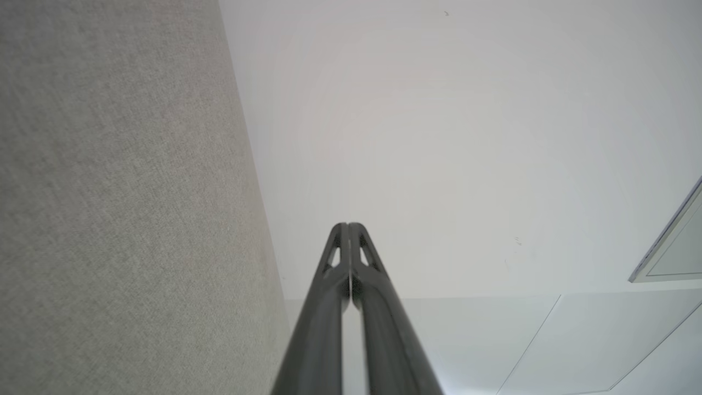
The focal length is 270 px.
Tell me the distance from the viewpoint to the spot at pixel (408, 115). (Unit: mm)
approximately 544 millimeters
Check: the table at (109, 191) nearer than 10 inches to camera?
yes
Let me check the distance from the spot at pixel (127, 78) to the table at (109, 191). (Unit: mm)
approximately 76 millimeters
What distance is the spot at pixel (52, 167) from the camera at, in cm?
approximately 12.3 centimeters
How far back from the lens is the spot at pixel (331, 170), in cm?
approximately 61.5 centimeters
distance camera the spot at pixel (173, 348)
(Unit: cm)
approximately 20.3 centimeters
